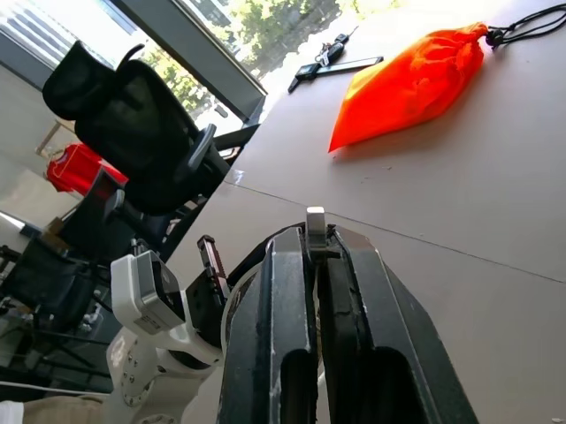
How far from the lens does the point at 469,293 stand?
0.267m

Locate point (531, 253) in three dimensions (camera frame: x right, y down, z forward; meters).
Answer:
(0.183, 0.027, 0.253)

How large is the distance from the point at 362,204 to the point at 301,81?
44.0 cm

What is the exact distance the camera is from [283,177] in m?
0.557

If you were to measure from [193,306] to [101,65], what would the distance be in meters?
1.107

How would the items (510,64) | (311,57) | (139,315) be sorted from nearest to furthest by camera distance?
(139,315), (510,64), (311,57)

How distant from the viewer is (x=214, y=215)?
0.669 metres

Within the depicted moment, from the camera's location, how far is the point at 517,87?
1.129 ft

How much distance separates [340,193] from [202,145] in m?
0.683

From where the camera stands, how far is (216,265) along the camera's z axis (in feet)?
0.855

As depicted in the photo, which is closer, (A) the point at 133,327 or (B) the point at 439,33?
(A) the point at 133,327

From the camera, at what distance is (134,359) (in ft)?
0.847

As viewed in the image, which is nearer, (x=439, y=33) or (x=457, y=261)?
(x=457, y=261)

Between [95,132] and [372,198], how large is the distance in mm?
1171

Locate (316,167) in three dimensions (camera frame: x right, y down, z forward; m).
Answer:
(0.051, -0.070, 0.504)

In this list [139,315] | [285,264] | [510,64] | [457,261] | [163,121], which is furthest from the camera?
[163,121]

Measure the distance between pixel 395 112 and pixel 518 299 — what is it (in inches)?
9.48

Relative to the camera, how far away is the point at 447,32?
0.383 meters

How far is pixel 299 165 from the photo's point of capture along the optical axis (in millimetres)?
542

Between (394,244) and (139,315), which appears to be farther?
(394,244)

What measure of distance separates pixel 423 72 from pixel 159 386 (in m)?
0.384

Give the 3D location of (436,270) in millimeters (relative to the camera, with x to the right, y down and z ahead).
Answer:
(132, 46, 296)

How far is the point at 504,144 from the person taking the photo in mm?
319
